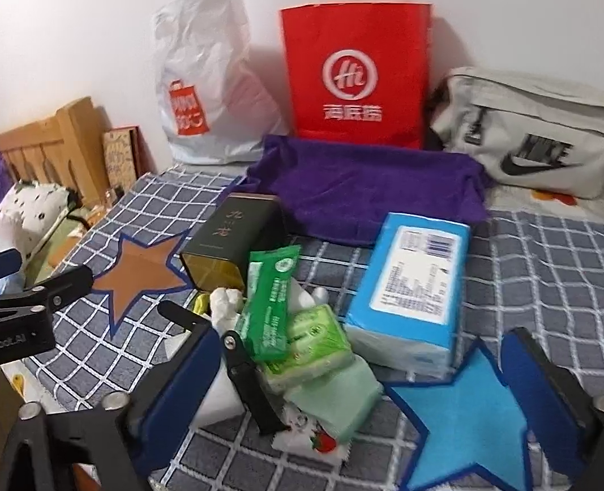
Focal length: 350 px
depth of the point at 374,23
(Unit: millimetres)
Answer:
About 433 millimetres from the camera.
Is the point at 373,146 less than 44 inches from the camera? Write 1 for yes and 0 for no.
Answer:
1
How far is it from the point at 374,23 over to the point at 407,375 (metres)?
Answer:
0.470 metres or so.
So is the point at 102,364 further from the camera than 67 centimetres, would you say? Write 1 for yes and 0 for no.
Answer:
0
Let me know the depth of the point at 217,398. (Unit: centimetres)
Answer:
Estimated at 25.6 centimetres.
